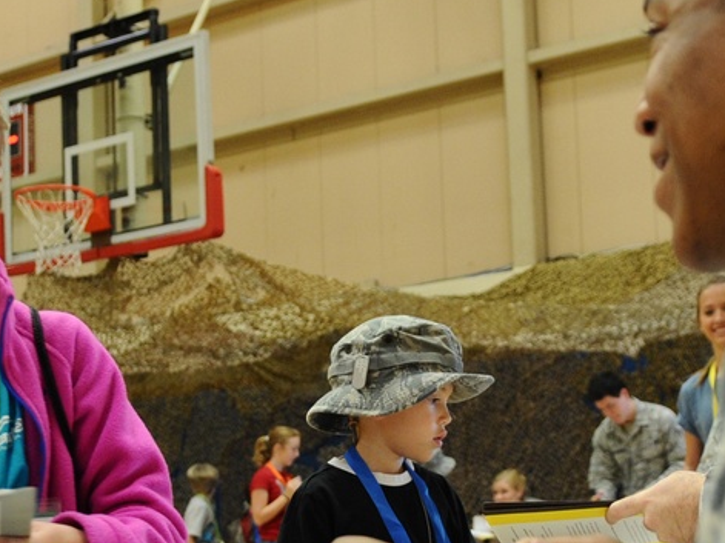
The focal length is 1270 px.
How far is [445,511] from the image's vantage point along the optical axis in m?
2.94

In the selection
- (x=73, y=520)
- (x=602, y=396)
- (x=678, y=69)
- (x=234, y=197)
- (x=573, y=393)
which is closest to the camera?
(x=678, y=69)

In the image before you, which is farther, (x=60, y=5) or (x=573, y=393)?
(x=60, y=5)

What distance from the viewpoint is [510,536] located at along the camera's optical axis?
6.21ft

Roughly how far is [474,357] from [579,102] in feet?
6.81

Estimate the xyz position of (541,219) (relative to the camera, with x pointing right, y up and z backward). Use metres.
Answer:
(1.32, 0.38, -9.47)

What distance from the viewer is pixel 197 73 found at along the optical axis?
8.60m

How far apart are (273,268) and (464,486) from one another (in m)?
2.12

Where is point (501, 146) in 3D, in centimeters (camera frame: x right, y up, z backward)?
(104, 93, -972)

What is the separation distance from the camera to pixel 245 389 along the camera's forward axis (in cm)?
1004

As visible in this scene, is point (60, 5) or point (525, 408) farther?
point (60, 5)

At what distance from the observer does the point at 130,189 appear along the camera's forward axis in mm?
8856

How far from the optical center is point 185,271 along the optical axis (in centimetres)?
902

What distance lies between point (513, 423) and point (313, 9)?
4.00 meters

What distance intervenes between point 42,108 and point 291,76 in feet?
6.99

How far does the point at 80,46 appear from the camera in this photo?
11.3 metres

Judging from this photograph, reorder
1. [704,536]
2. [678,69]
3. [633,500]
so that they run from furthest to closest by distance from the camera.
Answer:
[633,500] → [678,69] → [704,536]

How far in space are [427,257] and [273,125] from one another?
184 centimetres

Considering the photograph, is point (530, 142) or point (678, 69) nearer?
point (678, 69)

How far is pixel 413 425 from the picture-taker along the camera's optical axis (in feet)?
9.22

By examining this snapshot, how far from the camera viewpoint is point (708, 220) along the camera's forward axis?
950mm

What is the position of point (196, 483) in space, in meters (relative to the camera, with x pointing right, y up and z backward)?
(-1.24, -1.59, -9.39)

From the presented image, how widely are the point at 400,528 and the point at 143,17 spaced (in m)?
7.17
